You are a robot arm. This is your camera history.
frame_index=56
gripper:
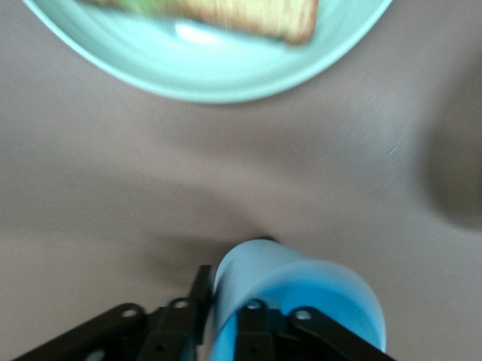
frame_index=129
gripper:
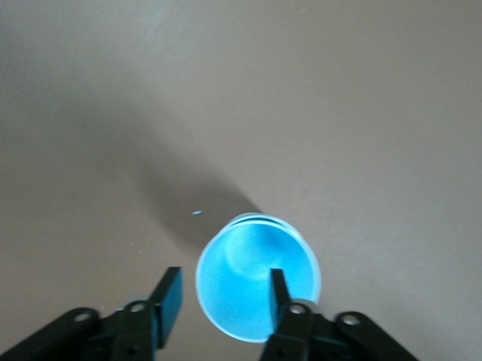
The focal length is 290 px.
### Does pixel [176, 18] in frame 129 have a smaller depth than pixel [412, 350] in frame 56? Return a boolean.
False

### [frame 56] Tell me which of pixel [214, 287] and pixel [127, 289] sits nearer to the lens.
Pixel [214, 287].

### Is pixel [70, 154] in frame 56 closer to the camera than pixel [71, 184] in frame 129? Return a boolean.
True

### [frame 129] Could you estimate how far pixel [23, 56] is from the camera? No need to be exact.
28cm.

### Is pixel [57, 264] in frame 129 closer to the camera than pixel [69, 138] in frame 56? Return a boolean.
False

